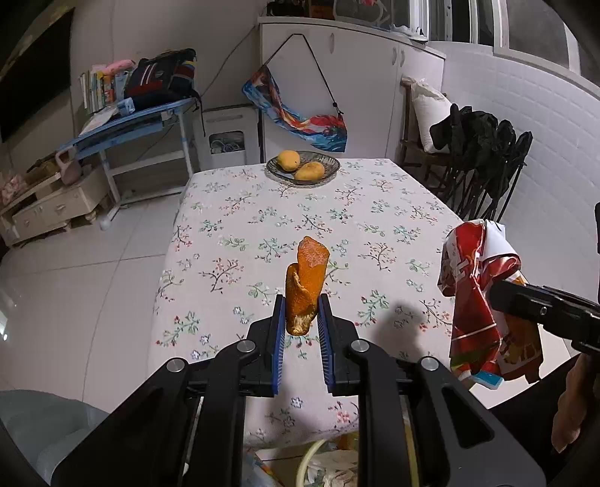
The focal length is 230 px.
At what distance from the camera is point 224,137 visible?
3.719 ft

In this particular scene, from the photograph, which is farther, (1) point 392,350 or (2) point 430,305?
(2) point 430,305

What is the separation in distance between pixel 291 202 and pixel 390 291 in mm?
220

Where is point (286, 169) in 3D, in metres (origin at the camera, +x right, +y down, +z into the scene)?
(-0.025, -0.152, 0.458)

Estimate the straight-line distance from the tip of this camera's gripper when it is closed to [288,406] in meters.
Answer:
0.097

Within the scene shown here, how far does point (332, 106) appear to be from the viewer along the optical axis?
3.675ft

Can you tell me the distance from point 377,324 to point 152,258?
3.210ft

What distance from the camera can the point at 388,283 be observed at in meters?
0.254

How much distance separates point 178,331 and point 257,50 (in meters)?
1.457

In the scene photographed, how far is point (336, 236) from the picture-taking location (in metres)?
0.318

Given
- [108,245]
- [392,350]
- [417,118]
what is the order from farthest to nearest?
[417,118] → [108,245] → [392,350]

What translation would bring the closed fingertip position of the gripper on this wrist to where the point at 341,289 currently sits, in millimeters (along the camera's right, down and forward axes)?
(47, 15, 119)

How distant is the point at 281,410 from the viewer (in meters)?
0.148

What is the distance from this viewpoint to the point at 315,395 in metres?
0.158

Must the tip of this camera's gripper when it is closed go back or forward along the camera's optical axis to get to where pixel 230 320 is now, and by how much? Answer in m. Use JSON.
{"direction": "forward", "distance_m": 0.084}

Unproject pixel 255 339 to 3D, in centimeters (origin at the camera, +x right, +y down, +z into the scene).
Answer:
(-1.7, 3.8, 8.6)

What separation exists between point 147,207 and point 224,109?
0.742 meters

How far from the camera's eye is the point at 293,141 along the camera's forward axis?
1216 millimetres

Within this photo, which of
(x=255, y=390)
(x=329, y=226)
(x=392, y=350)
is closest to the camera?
(x=255, y=390)

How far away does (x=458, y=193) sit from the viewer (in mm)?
1130

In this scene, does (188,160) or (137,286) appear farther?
(188,160)

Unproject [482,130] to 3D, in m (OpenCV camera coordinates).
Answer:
(0.831, -0.512, 0.701)

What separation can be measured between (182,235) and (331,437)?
0.314 meters

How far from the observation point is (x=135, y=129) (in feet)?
2.510

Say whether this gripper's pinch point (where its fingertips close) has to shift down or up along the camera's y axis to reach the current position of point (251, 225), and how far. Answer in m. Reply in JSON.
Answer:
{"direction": "up", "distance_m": 0.062}

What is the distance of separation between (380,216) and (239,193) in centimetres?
24.9

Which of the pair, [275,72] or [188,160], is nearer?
[275,72]
